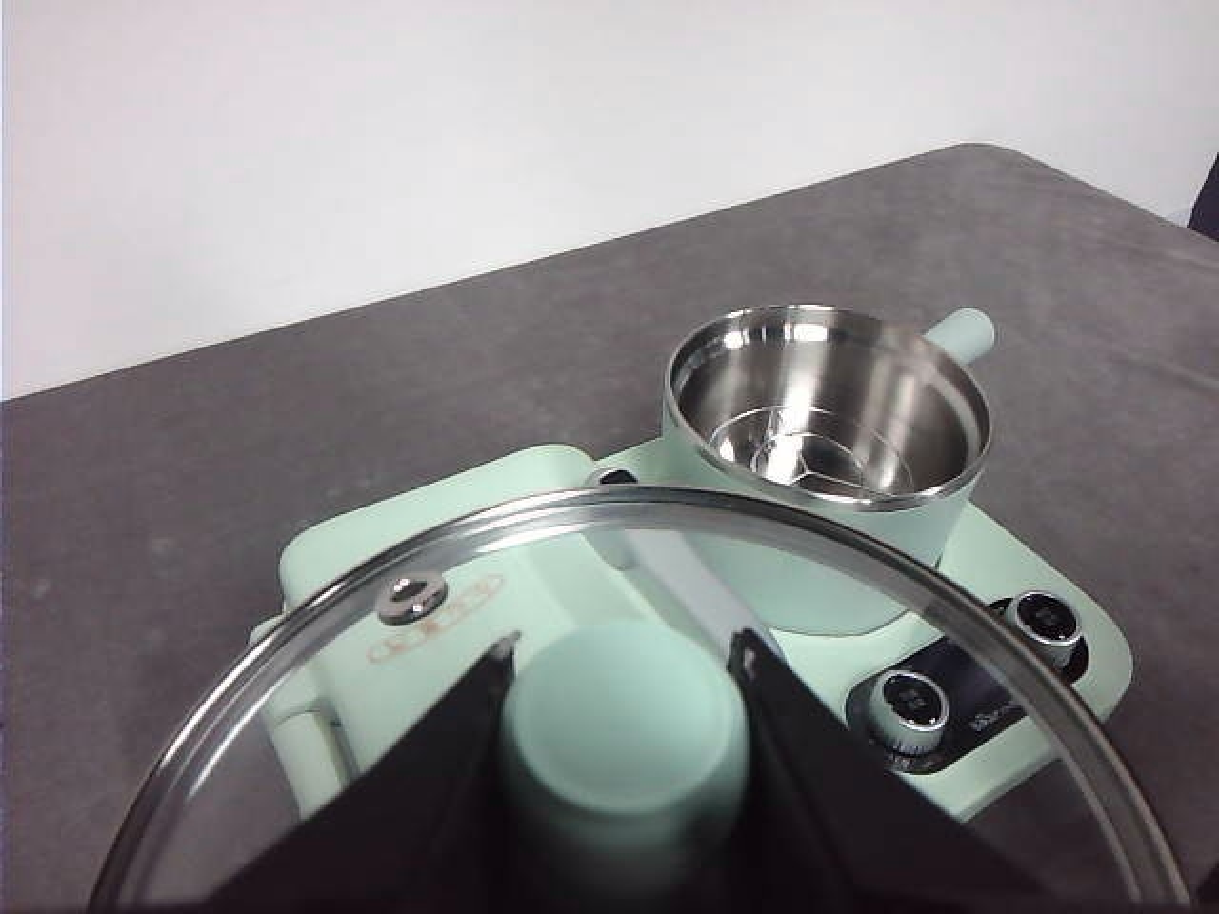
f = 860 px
Which sits in front relative to the camera, the lid @ <547, 671> or the knob @ <907, 705>? Format: JSON

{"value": "lid"}

Measure the width of the knob @ <907, 705> from the image. Answer in metres. Format: JSON

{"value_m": 0.031}

Q: distance between the lid @ <547, 671> and the knob @ <907, 705>? Answer in metres. Format: JSON

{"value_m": 0.306}

